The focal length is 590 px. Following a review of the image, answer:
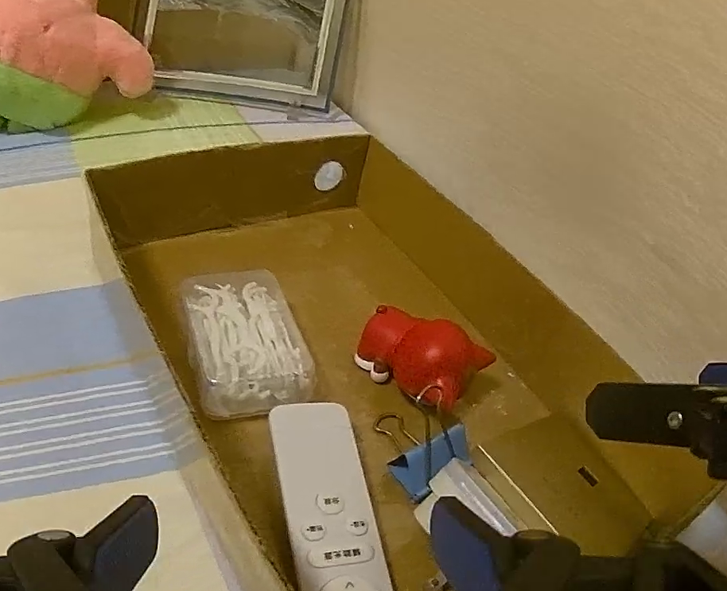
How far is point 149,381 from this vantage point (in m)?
0.282

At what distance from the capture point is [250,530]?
178 mm

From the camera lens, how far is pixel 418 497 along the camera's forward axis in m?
0.272

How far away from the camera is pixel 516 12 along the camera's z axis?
0.411m

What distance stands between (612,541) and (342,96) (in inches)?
20.91

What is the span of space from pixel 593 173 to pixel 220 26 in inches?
15.46

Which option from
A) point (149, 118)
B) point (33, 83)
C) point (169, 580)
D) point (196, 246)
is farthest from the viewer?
point (149, 118)

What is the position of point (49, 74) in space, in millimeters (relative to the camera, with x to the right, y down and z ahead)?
(-263, -200, 438)

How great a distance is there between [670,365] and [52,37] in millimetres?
537

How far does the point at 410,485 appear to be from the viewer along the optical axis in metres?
0.274

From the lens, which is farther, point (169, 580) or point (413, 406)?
point (413, 406)

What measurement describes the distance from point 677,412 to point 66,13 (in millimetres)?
526

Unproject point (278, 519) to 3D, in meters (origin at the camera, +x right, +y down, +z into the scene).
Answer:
(-0.037, 0.099, 0.249)

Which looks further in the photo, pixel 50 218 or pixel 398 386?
pixel 50 218

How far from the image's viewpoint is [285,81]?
58.5 cm

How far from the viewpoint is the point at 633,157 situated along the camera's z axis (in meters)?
0.355

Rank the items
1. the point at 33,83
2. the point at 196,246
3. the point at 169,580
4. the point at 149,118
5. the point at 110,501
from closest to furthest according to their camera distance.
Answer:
the point at 169,580, the point at 110,501, the point at 196,246, the point at 33,83, the point at 149,118

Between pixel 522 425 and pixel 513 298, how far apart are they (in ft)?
0.247

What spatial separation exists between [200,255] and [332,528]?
21.5cm

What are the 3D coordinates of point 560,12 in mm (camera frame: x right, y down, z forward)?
(144, -204, 377)

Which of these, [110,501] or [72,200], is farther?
[72,200]

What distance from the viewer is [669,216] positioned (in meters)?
0.339

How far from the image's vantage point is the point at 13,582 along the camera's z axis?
73 millimetres
